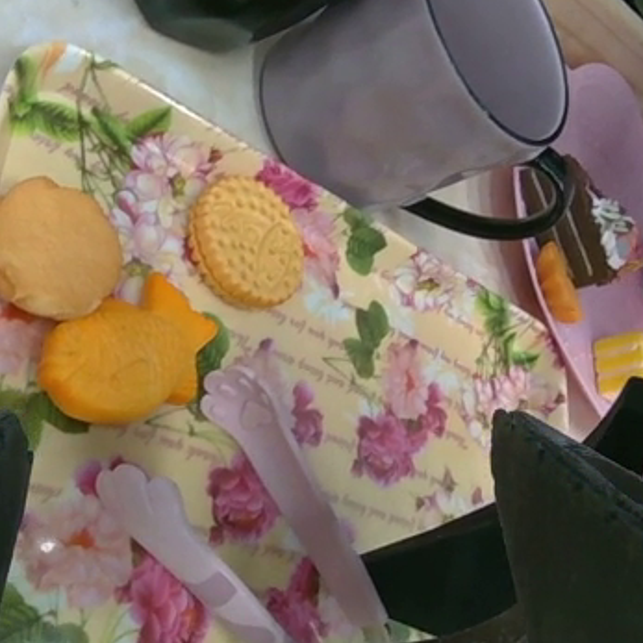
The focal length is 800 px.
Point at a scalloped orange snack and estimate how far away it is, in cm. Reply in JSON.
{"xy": [115, 369], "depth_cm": 22.1}
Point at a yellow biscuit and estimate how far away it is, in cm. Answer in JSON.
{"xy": [247, 245], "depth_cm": 27.5}
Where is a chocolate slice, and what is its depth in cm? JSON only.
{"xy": [595, 230], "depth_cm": 41.1}
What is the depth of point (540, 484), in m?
0.124
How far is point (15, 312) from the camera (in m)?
0.225
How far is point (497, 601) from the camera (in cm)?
24.6
